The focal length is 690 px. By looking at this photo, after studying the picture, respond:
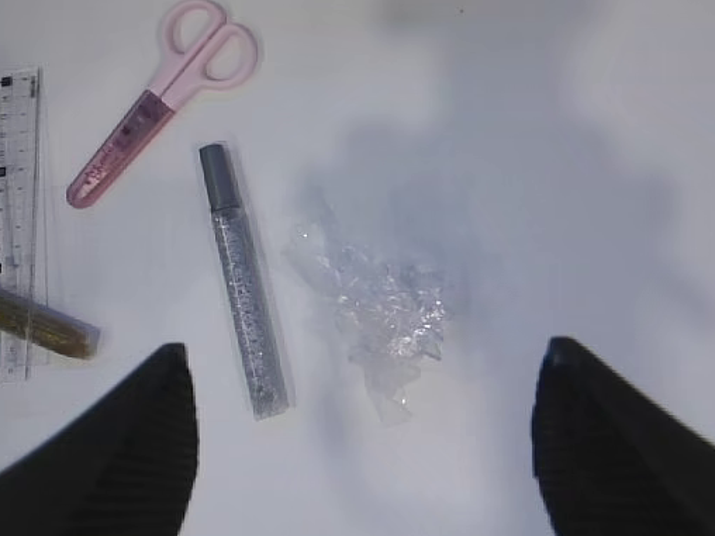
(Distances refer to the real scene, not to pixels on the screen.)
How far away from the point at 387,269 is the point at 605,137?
0.378 ft

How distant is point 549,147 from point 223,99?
16.0 cm

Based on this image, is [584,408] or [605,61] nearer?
[584,408]

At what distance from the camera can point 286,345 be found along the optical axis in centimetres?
32.8

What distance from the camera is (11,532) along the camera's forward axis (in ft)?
0.226

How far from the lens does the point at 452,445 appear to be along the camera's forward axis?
1.023ft

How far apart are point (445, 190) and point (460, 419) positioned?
0.103 meters

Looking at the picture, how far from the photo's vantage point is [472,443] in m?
0.310

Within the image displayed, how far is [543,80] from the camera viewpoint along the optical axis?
31.3cm

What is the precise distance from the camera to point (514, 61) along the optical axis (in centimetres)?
31.6

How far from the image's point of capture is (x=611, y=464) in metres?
0.091

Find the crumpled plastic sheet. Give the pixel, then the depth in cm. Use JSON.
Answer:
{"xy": [379, 305], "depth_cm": 32.0}

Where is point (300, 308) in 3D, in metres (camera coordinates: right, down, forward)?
(-0.027, 0.019, 0.327)

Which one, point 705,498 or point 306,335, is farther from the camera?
point 306,335

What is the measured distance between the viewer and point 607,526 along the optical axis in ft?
0.306

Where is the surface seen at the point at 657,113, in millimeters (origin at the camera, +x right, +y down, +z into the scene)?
(134, -69, 303)

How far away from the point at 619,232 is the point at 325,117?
0.478 ft

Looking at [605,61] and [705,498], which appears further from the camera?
[605,61]
